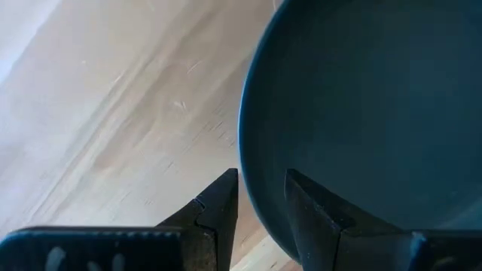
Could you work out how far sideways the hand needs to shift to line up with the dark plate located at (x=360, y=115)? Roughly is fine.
6 cm to the right.
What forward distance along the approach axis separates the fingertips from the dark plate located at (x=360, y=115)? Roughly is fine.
4 cm.
